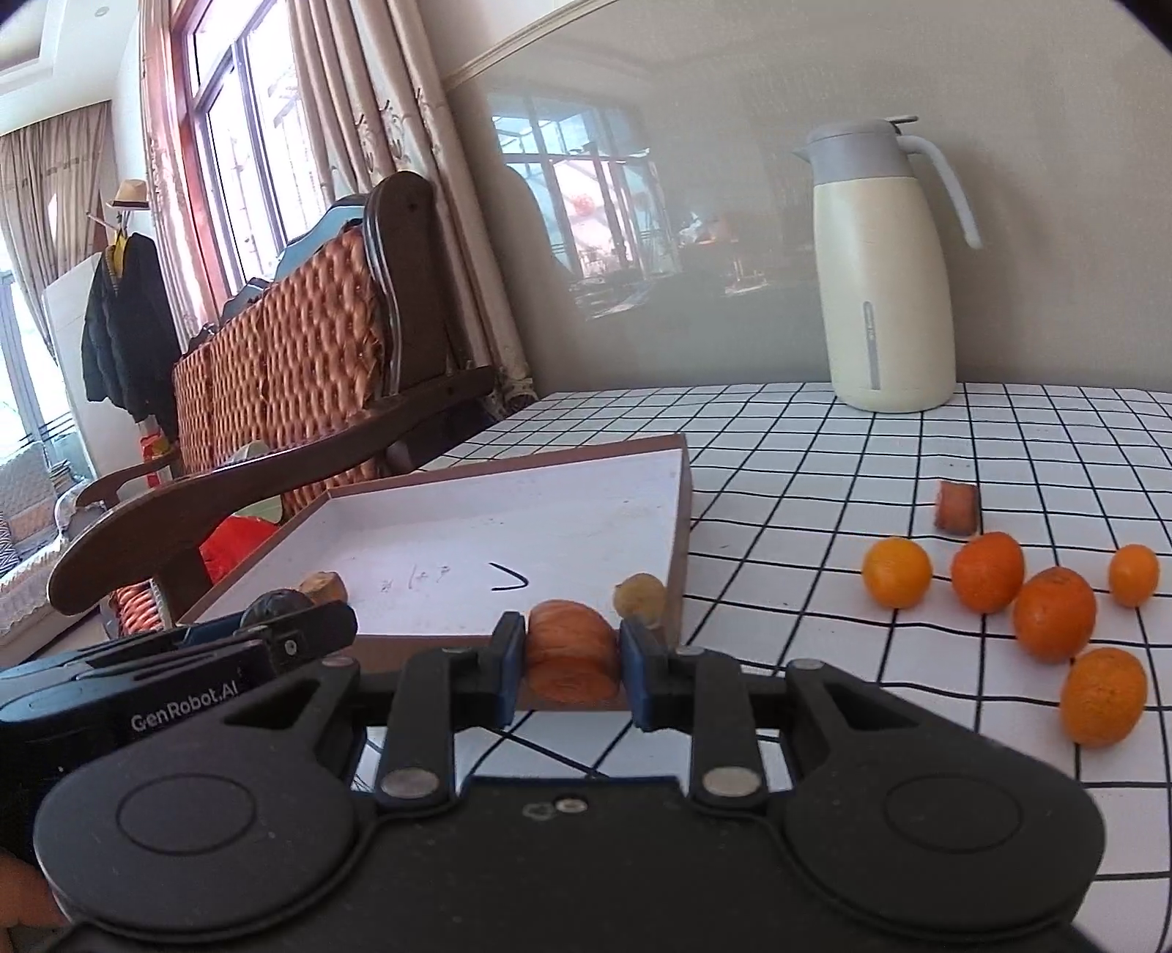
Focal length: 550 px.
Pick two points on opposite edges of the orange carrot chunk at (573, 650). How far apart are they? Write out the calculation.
Physical span ≈ 2.6 cm
Edge pixels: (572, 706), (575, 602)
Span in the image = √((575 − 572)² + (706 − 602)²) = 104 px
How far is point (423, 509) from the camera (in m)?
0.46
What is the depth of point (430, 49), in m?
0.65
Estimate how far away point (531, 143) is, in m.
0.66
